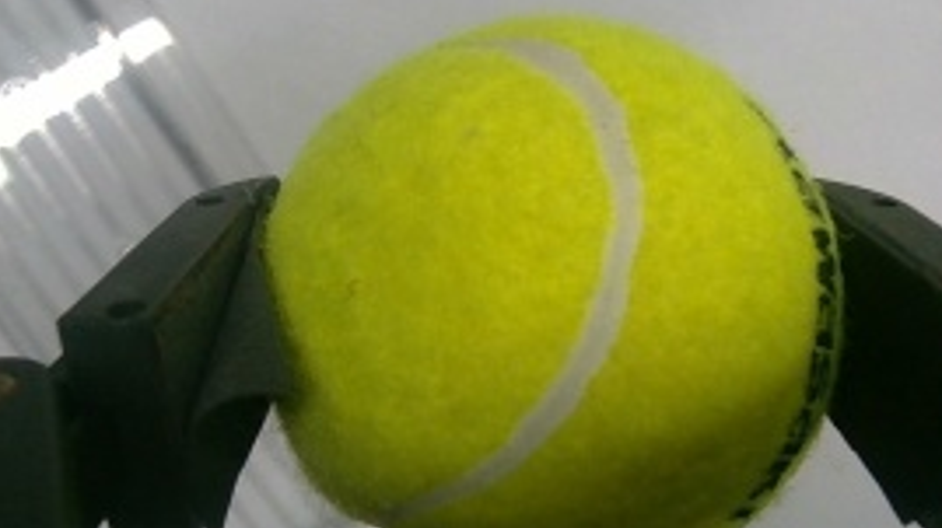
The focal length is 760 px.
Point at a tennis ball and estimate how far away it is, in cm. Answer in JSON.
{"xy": [551, 264], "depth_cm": 7.4}
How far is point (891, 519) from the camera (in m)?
0.26
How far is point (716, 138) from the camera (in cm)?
8.0
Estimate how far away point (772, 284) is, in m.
0.08
